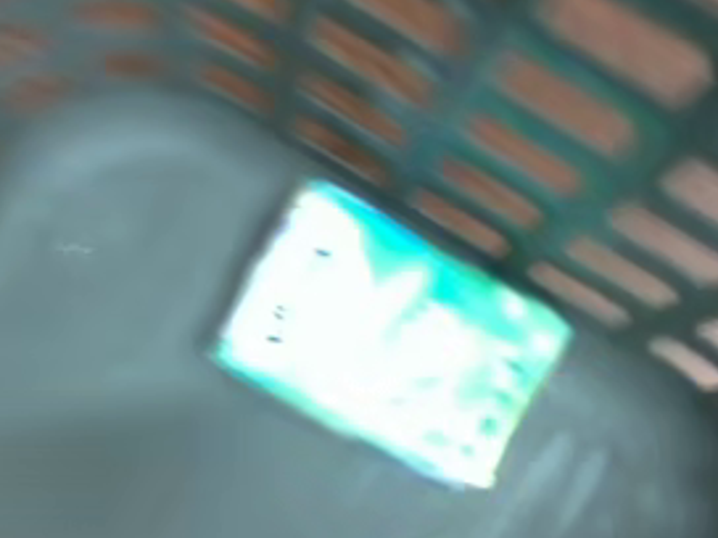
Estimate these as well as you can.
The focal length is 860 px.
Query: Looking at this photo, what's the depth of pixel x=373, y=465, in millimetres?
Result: 241 mm
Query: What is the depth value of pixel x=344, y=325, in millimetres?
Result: 228 mm
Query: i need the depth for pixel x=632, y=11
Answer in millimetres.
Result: 136 mm
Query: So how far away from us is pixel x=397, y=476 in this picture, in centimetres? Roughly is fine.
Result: 24 cm
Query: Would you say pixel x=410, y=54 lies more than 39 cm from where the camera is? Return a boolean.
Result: false
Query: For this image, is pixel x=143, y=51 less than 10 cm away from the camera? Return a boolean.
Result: false
